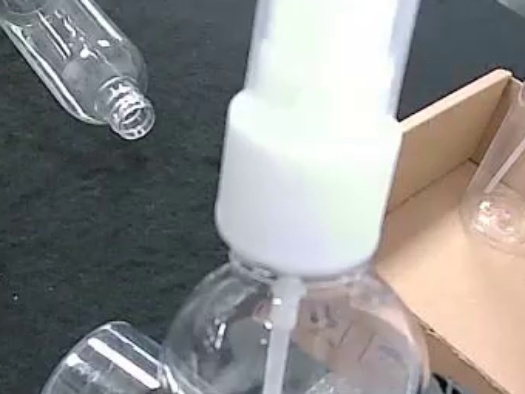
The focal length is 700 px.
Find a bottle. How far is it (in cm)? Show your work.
Pixel: (79, 53)
Endpoints: (39, 75), (106, 15)
Size in the image = sqrt((106 - 39)^2 + (75 - 15)^2) = 90 px
Actual size: about 3.9 cm
Distance from the camera = focal length * actual size / size in the image = 700 * 3.9 / 90 = 30.3 cm
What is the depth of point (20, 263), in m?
0.253
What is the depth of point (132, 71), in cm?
29.6
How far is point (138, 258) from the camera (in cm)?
26.5
